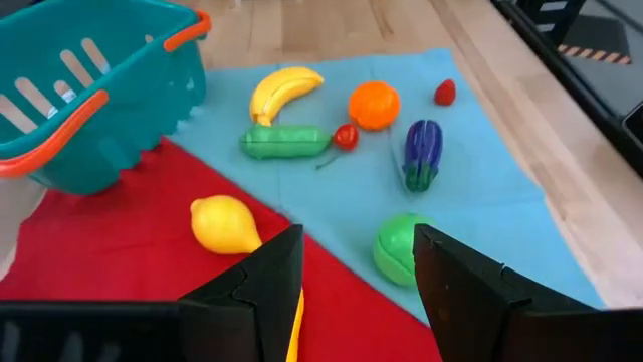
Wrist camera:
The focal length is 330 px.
Turn this picture upside down. Is the lemon then on the right or left of the green pepper at (396, 247)? Answer: right
With x increasing rightward, is the step dx from the image centre to the lemon positive? Answer: no
